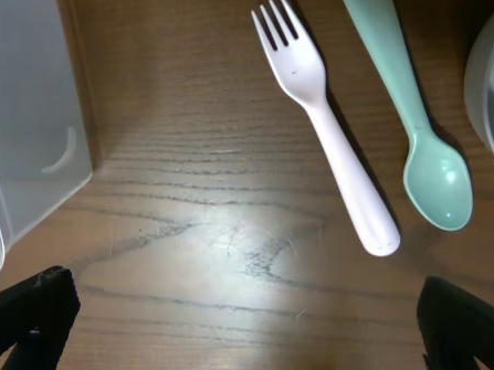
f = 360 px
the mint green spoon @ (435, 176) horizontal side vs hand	right
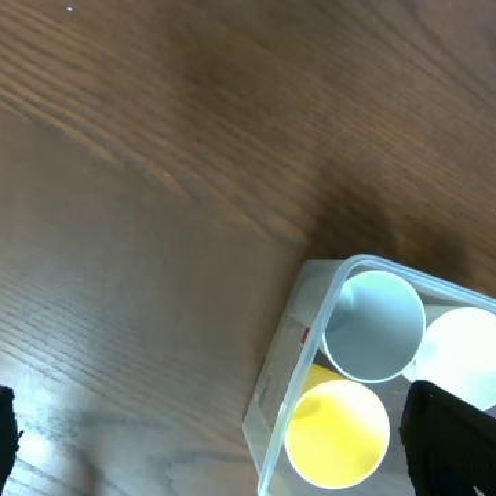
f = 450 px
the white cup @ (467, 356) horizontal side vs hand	right
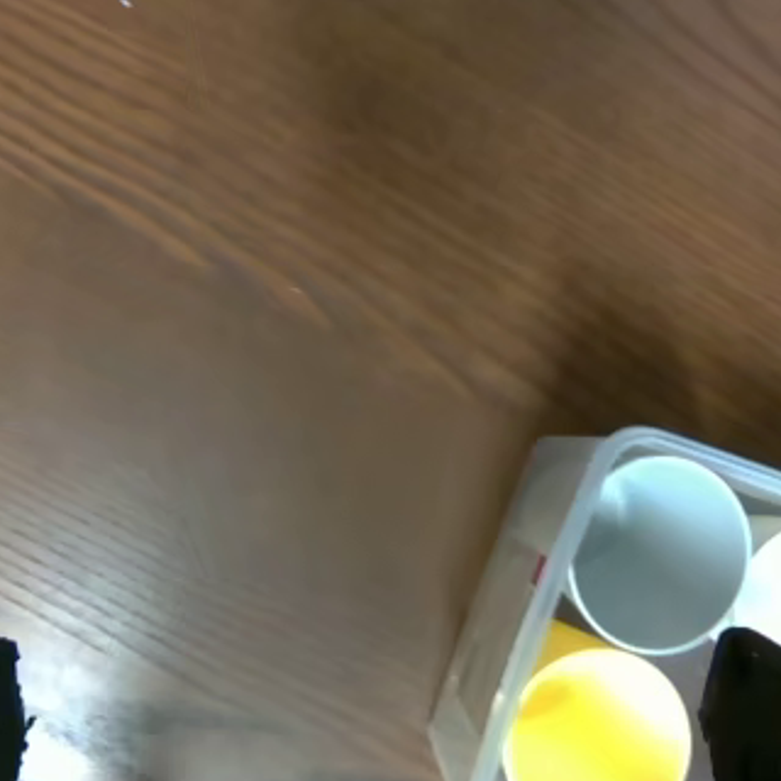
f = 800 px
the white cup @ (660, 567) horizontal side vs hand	right
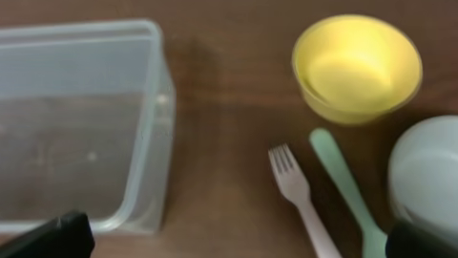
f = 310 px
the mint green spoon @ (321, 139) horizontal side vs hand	right
